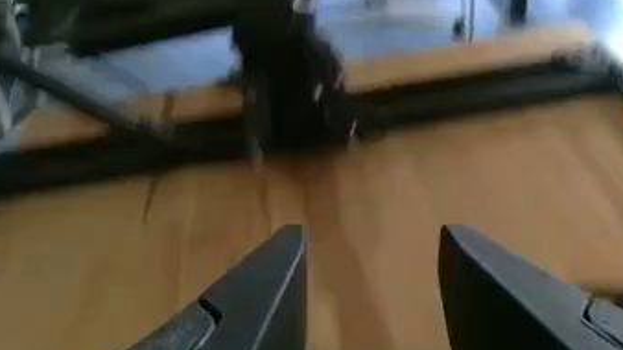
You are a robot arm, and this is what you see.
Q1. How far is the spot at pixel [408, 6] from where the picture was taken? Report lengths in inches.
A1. The camera is 108.6 in from the spot at pixel [408, 6].

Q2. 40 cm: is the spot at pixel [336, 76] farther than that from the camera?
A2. yes

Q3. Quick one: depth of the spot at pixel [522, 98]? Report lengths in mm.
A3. 673 mm.

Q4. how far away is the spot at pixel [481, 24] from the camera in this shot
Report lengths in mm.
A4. Roughly 2525 mm from the viewpoint.

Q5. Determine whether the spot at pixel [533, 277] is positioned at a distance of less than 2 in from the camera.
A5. no

